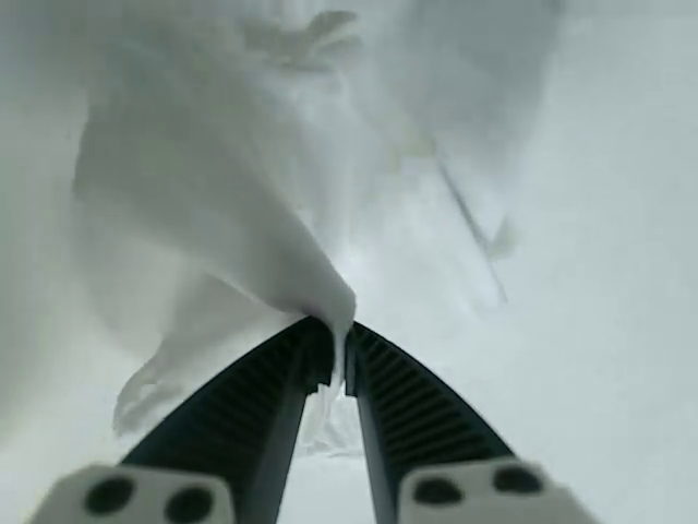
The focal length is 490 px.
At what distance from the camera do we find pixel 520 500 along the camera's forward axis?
0.071m

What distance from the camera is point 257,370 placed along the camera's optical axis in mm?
108

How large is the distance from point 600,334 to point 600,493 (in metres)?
0.100

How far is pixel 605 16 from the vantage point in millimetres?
161

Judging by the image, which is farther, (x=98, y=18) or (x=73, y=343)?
(x=73, y=343)

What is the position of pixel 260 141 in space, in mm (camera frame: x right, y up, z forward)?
(-27, 37, 163)

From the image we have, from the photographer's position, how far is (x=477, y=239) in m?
0.189

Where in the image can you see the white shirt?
[207, 207]

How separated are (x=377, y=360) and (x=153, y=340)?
0.108 metres

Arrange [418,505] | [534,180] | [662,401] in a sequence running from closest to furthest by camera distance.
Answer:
[418,505]
[534,180]
[662,401]

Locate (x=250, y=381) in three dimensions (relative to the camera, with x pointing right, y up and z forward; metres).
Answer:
(-0.019, -0.026, 0.104)

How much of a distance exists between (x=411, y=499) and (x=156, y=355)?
14.3 cm

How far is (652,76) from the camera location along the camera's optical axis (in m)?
0.170

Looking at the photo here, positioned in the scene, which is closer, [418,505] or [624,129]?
[418,505]

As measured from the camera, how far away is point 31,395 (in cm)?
20.0

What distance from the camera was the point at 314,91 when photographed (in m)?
0.157

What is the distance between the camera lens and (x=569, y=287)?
202mm

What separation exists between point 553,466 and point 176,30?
247 mm
